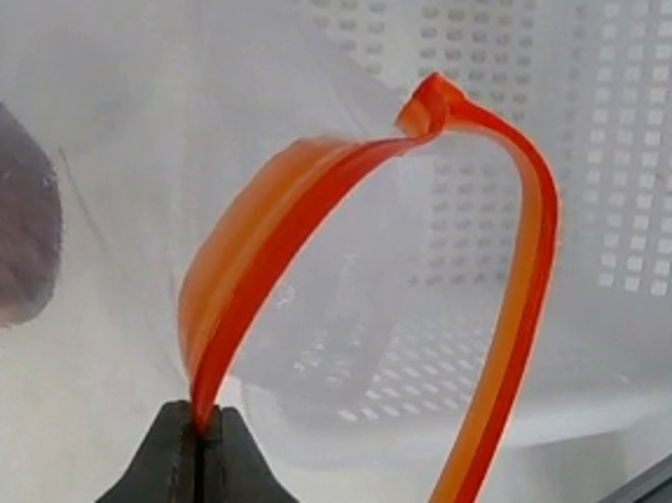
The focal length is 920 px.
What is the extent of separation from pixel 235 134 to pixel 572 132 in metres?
0.193

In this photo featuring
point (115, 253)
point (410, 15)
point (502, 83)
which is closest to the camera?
point (115, 253)

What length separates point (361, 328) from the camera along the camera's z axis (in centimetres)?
43.9

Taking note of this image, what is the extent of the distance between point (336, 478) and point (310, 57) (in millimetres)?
213

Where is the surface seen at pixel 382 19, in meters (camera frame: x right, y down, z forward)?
(0.021, -0.109, 0.445)

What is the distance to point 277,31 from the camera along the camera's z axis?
415 millimetres

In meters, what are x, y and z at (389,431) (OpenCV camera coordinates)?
(0.021, 0.071, 0.363)

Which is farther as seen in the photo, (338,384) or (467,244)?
(467,244)

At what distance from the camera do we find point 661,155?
1.557 ft

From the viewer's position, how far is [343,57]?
0.436m

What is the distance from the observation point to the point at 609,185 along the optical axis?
0.493 meters

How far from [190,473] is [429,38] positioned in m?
0.380

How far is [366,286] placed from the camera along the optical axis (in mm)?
453

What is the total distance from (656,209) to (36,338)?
307mm

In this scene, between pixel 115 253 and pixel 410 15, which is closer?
pixel 115 253

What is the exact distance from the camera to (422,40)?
46.0 centimetres

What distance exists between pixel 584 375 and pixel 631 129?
13.3cm

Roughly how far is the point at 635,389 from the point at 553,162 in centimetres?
13.7

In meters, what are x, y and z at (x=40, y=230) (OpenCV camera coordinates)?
(-0.101, -0.007, 0.303)

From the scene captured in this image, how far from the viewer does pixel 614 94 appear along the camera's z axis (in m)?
0.489

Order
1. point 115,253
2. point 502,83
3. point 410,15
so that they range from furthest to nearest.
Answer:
point 502,83, point 410,15, point 115,253

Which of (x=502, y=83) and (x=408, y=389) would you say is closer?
(x=408, y=389)

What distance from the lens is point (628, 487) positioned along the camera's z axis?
1.993ft
